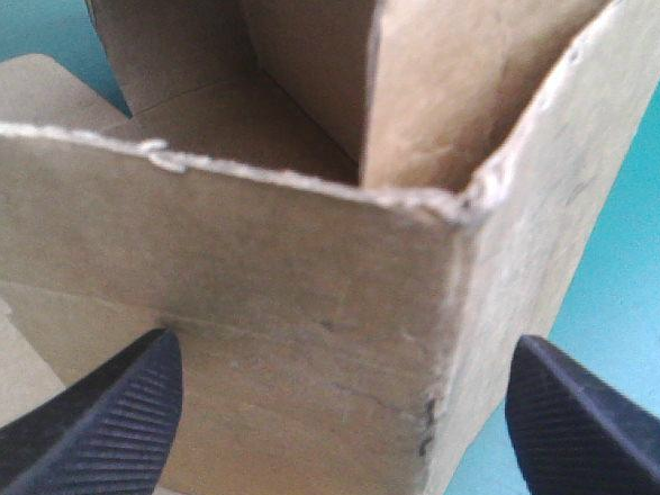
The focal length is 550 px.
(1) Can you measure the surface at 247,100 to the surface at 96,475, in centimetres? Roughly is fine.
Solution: Roughly 26 cm.
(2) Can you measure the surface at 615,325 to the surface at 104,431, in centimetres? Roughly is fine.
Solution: Roughly 24 cm.
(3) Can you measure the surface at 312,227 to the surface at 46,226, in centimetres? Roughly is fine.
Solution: Roughly 6 cm.
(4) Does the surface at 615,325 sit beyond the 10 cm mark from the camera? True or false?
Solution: True
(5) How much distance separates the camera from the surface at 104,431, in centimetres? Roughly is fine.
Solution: I'd say 9 cm.
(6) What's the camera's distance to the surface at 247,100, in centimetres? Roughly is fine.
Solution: 32 cm from the camera.
